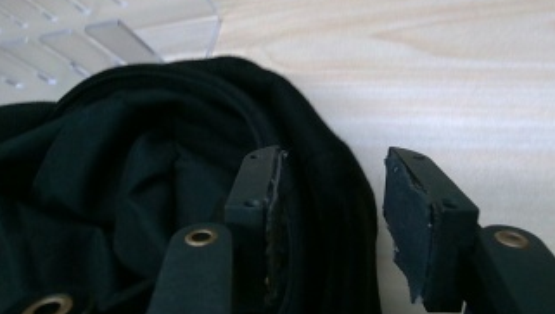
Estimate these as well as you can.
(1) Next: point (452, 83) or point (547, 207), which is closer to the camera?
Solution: point (547, 207)
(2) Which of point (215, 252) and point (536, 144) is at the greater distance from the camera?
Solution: point (536, 144)
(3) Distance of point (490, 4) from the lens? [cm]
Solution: 18.9 centimetres
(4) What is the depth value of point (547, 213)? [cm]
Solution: 14.2 centimetres
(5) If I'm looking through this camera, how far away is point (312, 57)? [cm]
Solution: 22.3 centimetres
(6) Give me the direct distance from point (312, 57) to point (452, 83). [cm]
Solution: 8.2 centimetres
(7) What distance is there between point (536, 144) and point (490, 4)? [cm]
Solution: 8.3 centimetres
